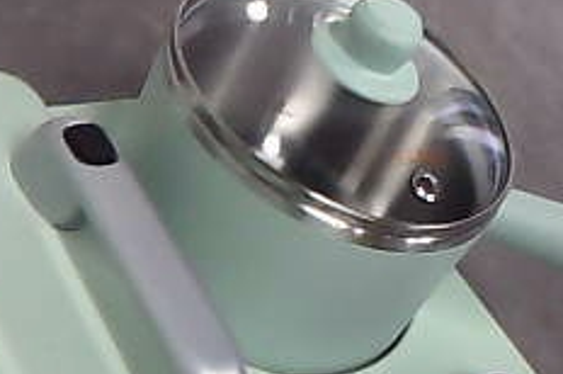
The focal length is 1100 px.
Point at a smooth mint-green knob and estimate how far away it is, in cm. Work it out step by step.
Pixel: (370, 47)
Edges: (314, 48), (418, 48)
Span in pixels = 418 - 314 = 104 px
Physical span ≈ 4.2 cm
Distance = focal length · physical span / span in pixels = 1100 · 4.2 / 104 = 44.4 cm
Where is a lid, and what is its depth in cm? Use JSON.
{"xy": [316, 81], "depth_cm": 43.7}
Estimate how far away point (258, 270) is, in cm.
41.3
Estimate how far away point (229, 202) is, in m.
0.406
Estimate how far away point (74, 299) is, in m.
0.383
